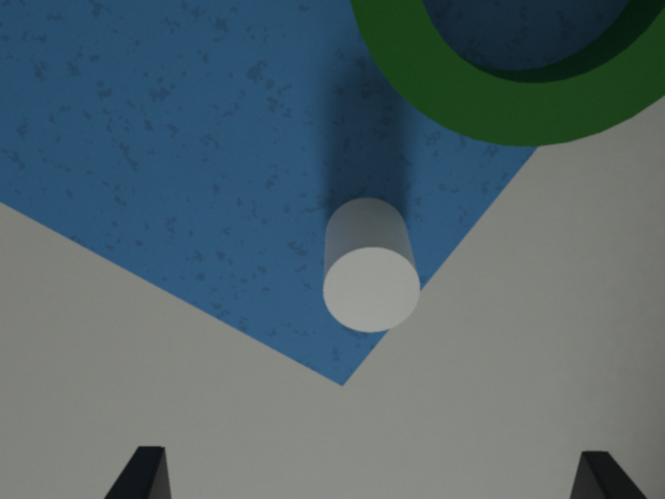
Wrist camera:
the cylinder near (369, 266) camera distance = 19.4 cm
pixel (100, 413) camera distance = 27.4 cm
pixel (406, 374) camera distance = 26.4 cm
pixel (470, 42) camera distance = 20.6 cm
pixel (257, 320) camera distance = 25.3 cm
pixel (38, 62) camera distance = 21.0 cm
